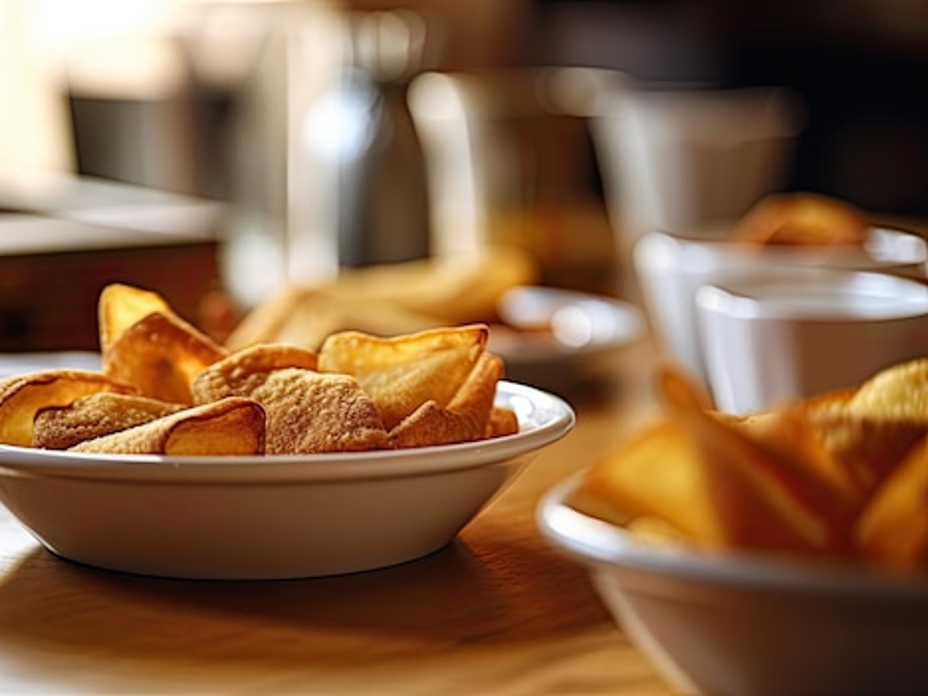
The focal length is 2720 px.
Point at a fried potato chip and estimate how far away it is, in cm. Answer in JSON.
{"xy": [758, 480], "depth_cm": 57.3}
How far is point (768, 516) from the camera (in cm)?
57.2
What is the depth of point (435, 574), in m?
0.742
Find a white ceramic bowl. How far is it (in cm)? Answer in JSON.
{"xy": [250, 496], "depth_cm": 70.6}
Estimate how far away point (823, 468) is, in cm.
58.5
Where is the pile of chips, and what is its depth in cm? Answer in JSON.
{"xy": [250, 391], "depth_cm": 73.4}
